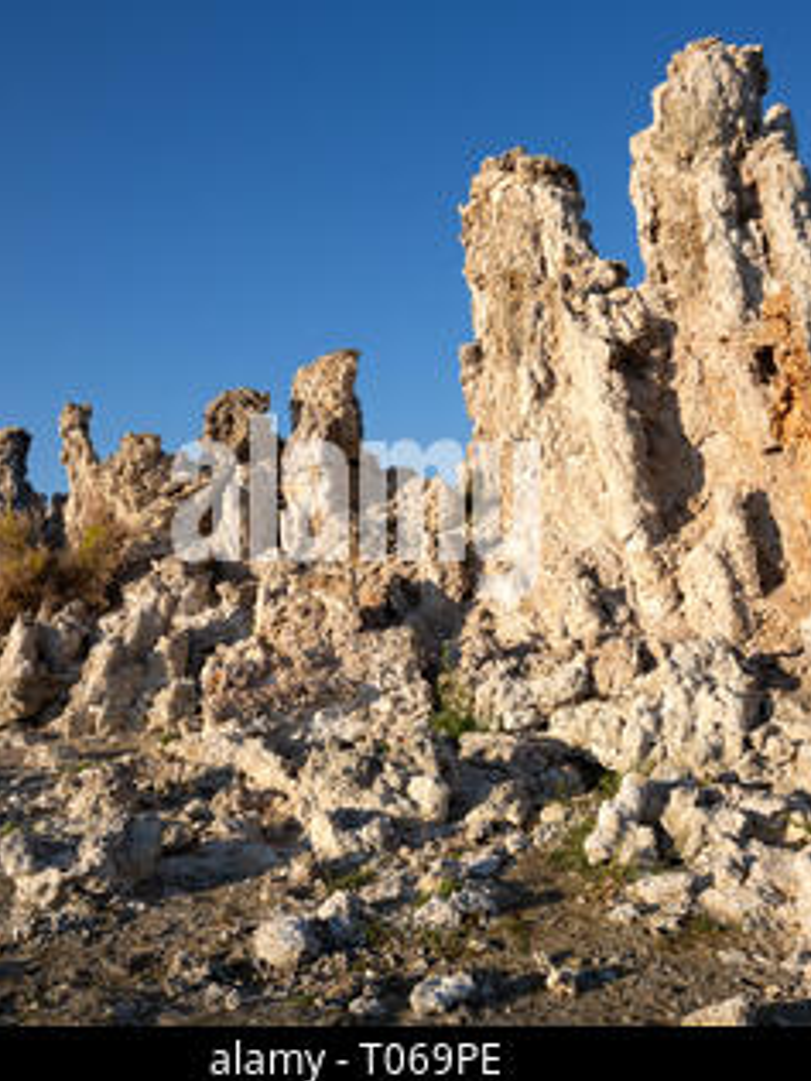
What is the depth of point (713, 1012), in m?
4.539
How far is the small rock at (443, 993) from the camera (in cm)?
490.6
